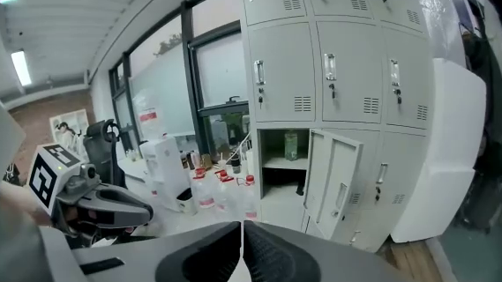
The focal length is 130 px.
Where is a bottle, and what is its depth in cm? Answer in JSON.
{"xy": [200, 182], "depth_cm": 129.4}
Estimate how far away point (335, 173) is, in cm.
43.8
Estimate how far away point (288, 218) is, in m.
0.775
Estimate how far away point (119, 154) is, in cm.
281.2
